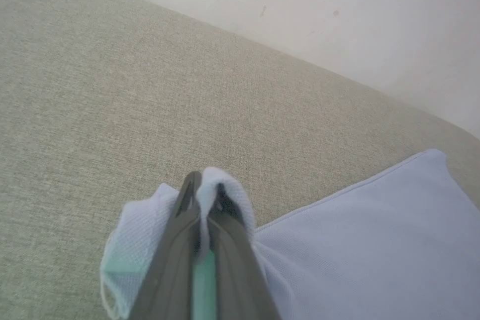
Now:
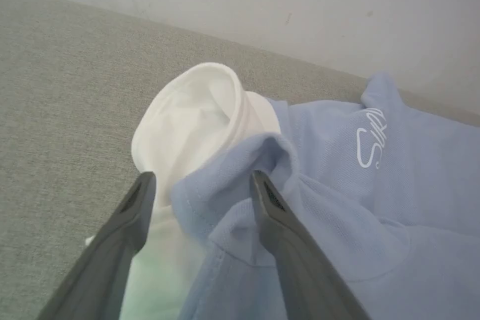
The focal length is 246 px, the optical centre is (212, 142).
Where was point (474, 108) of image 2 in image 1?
[431, 110]
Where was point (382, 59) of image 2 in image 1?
[346, 57]
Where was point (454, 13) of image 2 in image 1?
[410, 17]
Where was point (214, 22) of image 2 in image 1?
[194, 9]
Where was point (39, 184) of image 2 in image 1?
[12, 99]
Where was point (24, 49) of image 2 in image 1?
[11, 2]
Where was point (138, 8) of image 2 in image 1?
out of view
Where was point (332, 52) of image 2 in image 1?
[301, 47]
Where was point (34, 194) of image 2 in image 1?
[7, 106]
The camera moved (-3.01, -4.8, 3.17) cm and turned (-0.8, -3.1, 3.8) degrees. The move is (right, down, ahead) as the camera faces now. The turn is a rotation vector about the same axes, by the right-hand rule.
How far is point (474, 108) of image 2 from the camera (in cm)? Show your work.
In image 1: (431, 110)
Lens distortion: too large to triangulate
Estimated depth ≈ 54.7 cm
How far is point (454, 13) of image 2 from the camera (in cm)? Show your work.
In image 1: (410, 17)
Lens distortion: too large to triangulate
Estimated depth ≈ 39.2 cm
